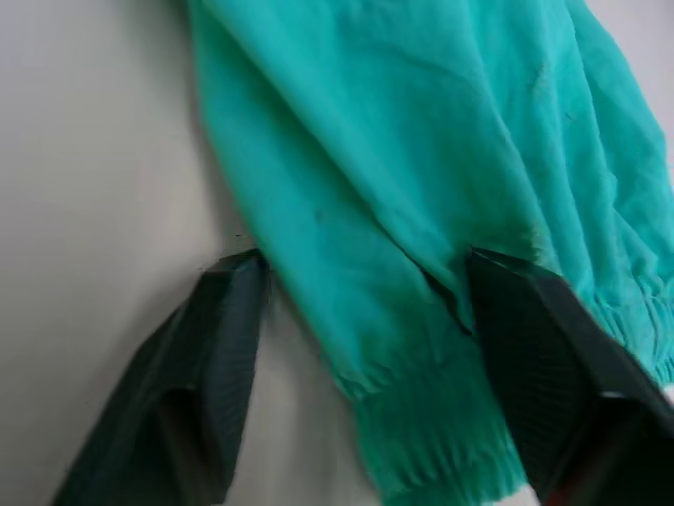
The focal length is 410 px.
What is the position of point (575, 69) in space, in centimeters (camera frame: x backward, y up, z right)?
(-13.0, 5.8, 7.6)

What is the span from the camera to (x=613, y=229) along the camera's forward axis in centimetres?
12.3

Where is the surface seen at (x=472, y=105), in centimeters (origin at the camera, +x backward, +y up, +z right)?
(-9.4, 3.3, 3.1)

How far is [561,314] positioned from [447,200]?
40mm

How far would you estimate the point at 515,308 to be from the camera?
0.076 metres

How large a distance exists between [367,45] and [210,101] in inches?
1.51

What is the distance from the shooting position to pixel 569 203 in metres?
0.110

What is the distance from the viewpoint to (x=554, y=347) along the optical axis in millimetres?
65

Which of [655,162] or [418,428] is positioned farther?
[655,162]

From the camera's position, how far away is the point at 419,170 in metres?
0.097

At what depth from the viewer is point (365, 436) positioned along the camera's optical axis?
9.1cm

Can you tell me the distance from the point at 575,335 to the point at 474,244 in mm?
38

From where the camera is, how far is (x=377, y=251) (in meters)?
0.092

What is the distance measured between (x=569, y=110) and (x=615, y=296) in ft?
0.195

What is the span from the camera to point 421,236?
0.094m

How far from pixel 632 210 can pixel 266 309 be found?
0.119 meters

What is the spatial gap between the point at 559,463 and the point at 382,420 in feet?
0.120

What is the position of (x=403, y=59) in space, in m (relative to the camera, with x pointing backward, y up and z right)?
(-0.096, 0.044, 0.016)

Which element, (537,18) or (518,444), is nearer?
(518,444)

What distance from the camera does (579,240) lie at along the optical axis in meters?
0.112
